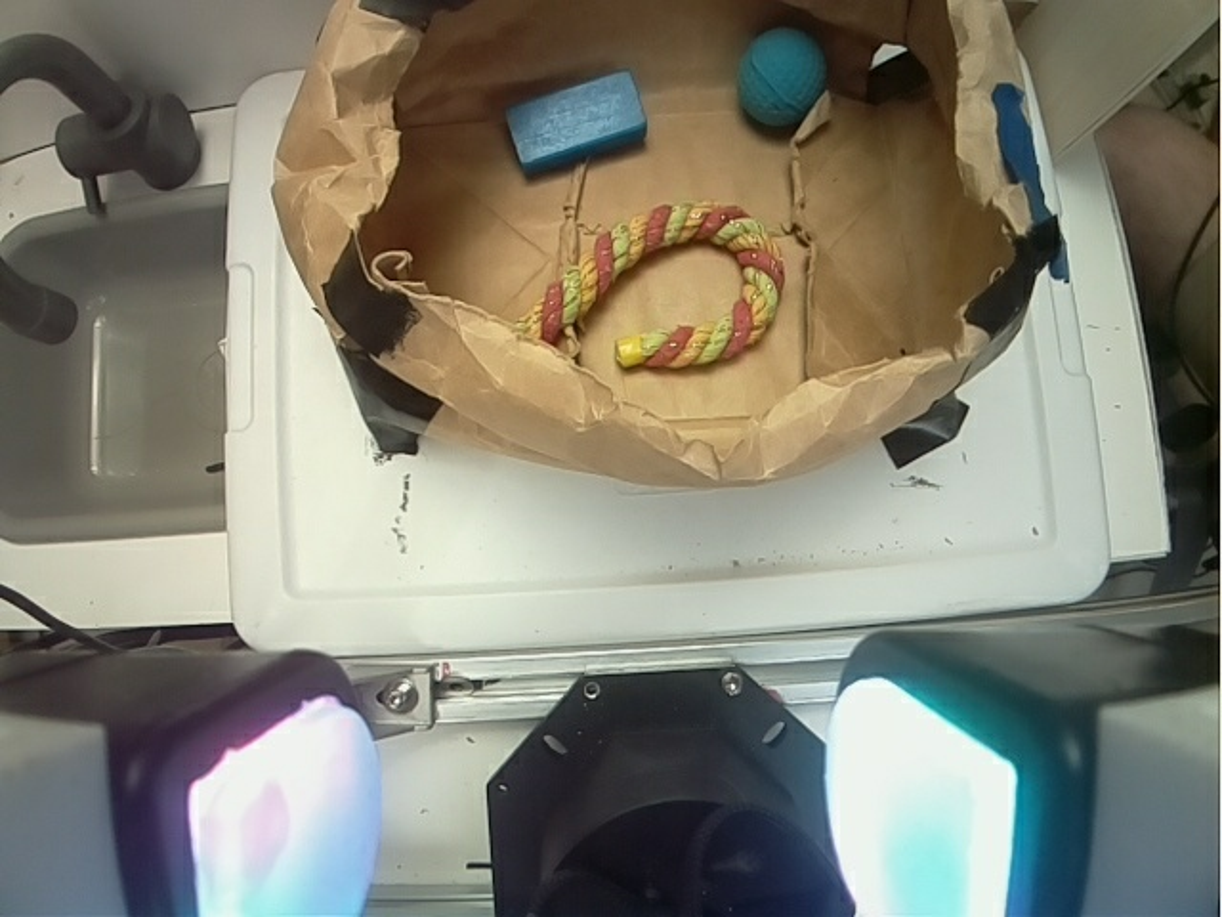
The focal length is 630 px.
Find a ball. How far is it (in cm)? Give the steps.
Location: (781, 77)
Opposite edges: (737, 79), (825, 79)
Apparent size = 825 − 737 = 88 px
Actual size ≈ 3.8 cm
Distance from the camera = focal length × actual size / apparent size = 630 × 3.8 / 88 = 27.2 cm
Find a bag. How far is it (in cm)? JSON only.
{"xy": [575, 411], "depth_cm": 16.5}
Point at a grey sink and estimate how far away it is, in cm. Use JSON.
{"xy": [98, 400], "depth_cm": 31.6}
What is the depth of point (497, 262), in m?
0.286
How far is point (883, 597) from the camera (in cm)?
27.0
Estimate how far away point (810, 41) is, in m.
0.261
